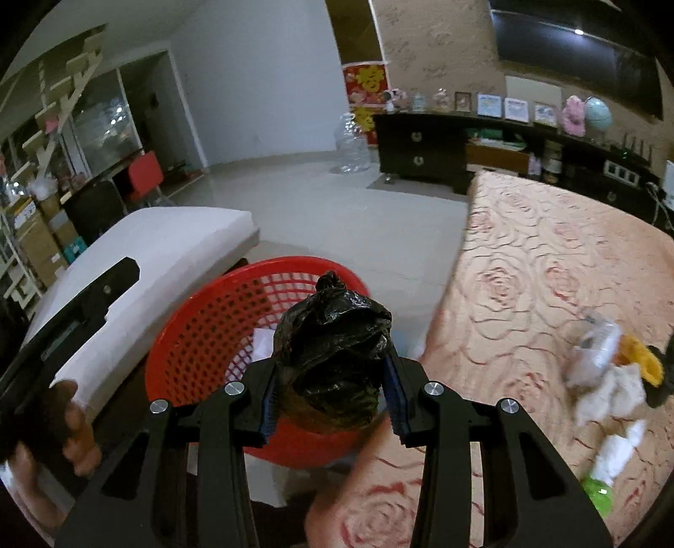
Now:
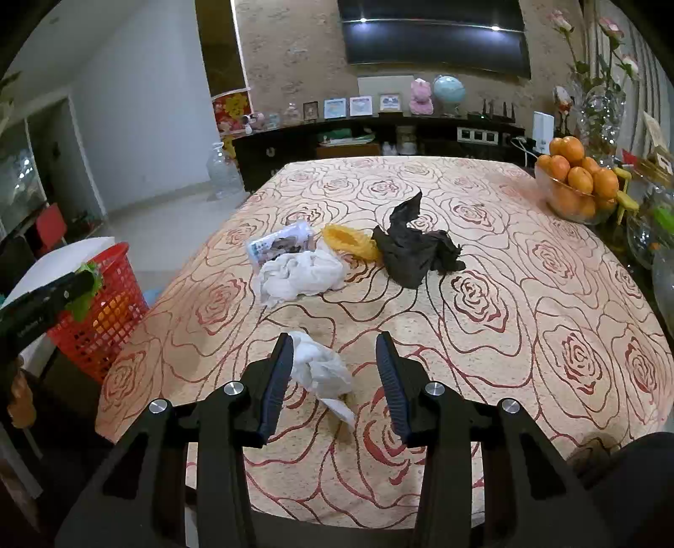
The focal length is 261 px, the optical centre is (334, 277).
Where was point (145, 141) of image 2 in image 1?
[260, 100]
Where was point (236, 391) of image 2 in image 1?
on the gripper
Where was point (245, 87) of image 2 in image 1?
[382, 61]
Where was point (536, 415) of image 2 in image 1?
out of view
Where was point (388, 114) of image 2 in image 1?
[543, 126]
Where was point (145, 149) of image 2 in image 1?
[259, 108]
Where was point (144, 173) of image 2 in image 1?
[256, 132]
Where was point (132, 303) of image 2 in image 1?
hidden
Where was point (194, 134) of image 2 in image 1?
[319, 101]
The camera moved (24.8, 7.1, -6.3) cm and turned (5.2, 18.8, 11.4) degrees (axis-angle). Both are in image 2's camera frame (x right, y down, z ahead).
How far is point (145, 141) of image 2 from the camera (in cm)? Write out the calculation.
Same point in image 1: (260, 100)
Lens distortion: too large to triangulate
Estimated depth ≈ 179.3 cm
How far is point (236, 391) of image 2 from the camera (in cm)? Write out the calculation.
Same point in image 1: it moves with the camera, so can't triangulate
Estimated depth ≈ 7.3 cm
